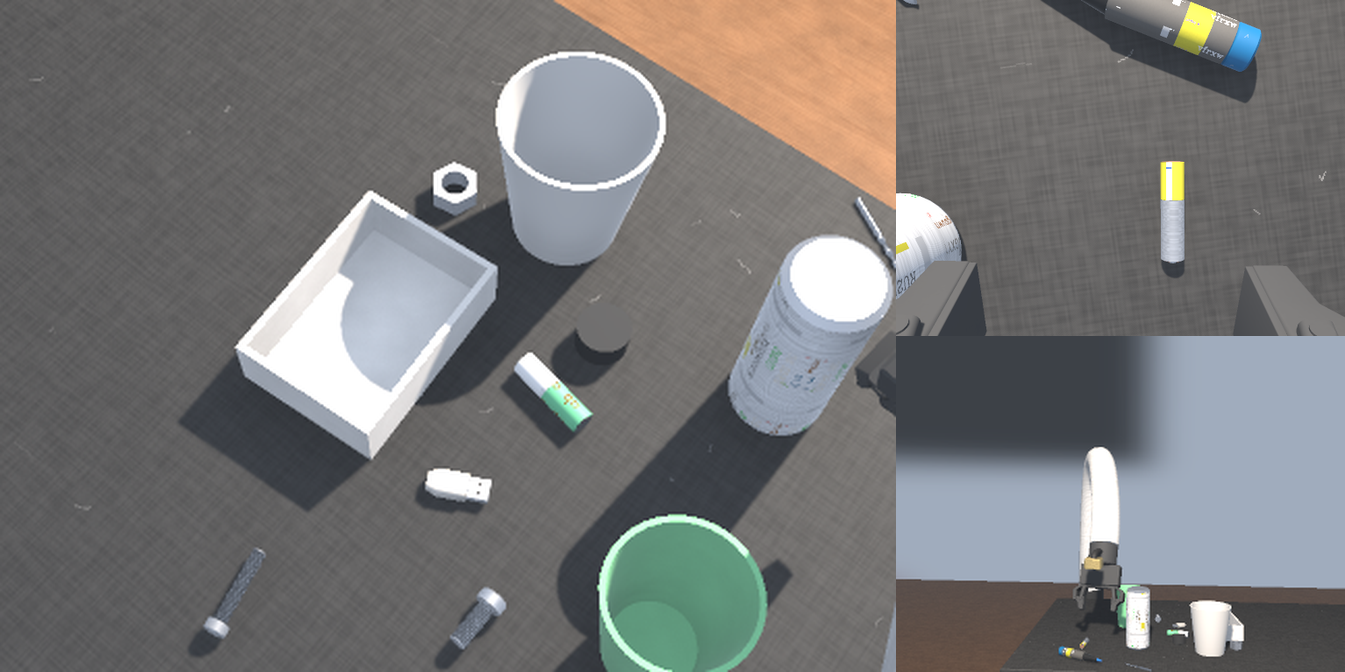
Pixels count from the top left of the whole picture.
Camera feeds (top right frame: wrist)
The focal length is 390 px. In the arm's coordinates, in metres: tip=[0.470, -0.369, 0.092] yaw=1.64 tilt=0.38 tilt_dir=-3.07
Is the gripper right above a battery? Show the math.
Battery: pixel (1172, 211)
Going straight down, the gripper lands at: (1112, 236)
Offset right in the picture ~ 0.026 m
Offset up in the picture ~ 0.013 m
Picture right, in the arm's axes = (cos(yaw), sin(yaw)) = (cos(1.64), sin(1.64)) = (-0.069, 0.998)
Picture up, in the arm's axes = (-sin(yaw), cos(yaw)) = (-0.998, -0.069)
Move = offset right * picture right + offset up * picture up = 0.026 * (-0.069, 0.998) + 0.013 * (-0.998, -0.069) = (-0.015, 0.025) m
Goal = tip + move = (0.470, -0.369) + (-0.015, 0.025) = (0.455, -0.344) m
Length of the move = sqrt((-0.015)**2 + 0.025**2) = 0.029 m
Lined up (within 0.02 m)? 0.029 >= 0.02, so no
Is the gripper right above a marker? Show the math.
Marker: pixel (1186, 28)
Going straight down, the gripper lands at: (1112, 236)
Offset right in the picture ~ 0.028 m
Offset up in the picture ~ 0.089 m
Picture right, in the arm's axes = (cos(yaw), sin(yaw)) = (cos(1.64), sin(1.64)) = (-0.069, 0.998)
Picture up, in the arm's axes = (-sin(yaw), cos(yaw)) = (-0.998, -0.069)
Move = offset right * picture right + offset up * picture up = 0.028 * (-0.069, 0.998) + 0.089 * (-0.998, -0.069) = (-0.091, 0.022) m
Goal = tip + move = (0.470, -0.369) + (-0.091, 0.022) = (0.379, -0.347) m
Length of the move = sqrt((-0.091)**2 + 0.022**2) = 0.094 m
Lined up (within 0.02 m)? 0.094 >= 0.02, so no
